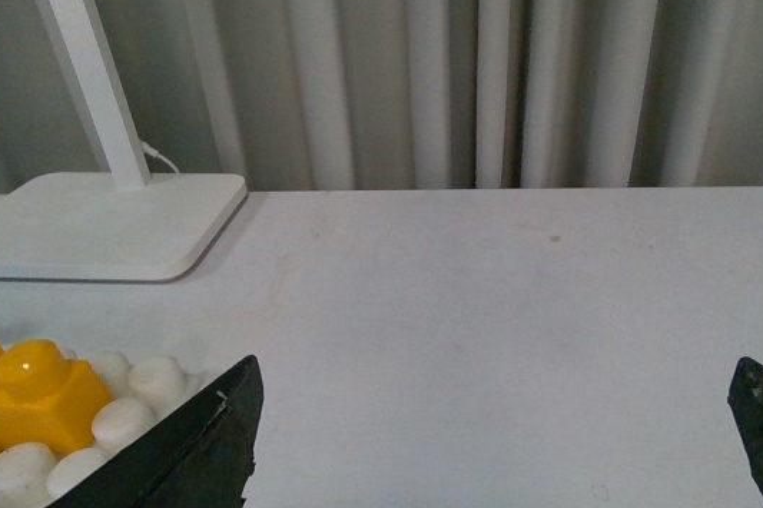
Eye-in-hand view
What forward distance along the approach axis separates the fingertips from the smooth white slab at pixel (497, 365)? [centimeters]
18.2
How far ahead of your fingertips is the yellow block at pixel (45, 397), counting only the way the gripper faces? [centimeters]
10.9
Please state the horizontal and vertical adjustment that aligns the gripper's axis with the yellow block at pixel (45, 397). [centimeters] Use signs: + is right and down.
(-18.5, 11.8)
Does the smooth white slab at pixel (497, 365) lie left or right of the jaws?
right
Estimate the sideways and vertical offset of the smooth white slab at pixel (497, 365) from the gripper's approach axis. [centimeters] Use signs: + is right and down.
(2.6, 16.4)
